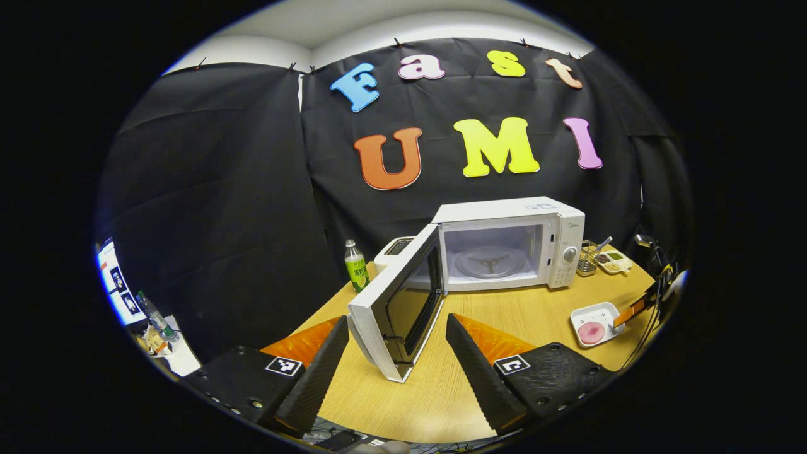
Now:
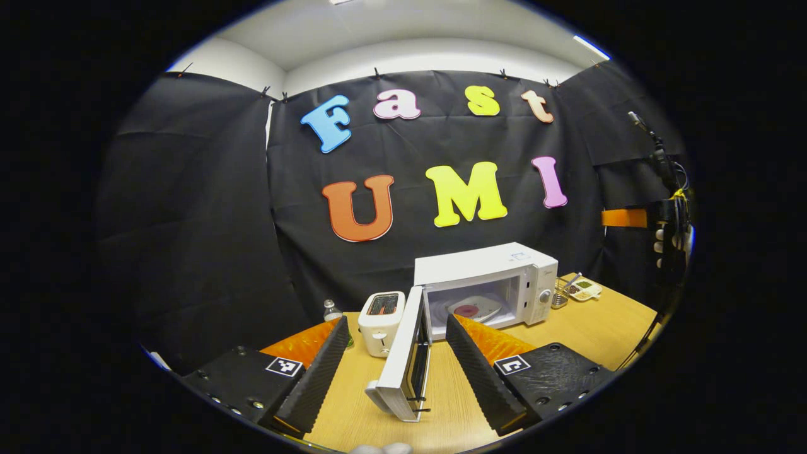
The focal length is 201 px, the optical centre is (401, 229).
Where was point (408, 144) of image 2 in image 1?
[435, 101]
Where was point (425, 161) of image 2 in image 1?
[453, 115]
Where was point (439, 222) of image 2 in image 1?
[468, 172]
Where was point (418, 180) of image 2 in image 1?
[446, 132]
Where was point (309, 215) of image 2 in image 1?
[342, 168]
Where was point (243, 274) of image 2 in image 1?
[277, 223]
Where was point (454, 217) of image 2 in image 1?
[484, 168]
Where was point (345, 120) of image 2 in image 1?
[372, 82]
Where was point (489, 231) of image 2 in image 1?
[520, 185]
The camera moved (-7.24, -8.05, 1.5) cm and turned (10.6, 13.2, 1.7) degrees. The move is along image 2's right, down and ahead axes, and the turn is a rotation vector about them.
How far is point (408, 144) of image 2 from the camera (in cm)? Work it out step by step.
In image 1: (435, 101)
Lens distortion: too large to triangulate
Estimated depth ≈ 79.7 cm
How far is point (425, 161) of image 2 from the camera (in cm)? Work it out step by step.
In image 1: (453, 115)
Lens distortion: too large to triangulate
Estimated depth ≈ 80.5 cm
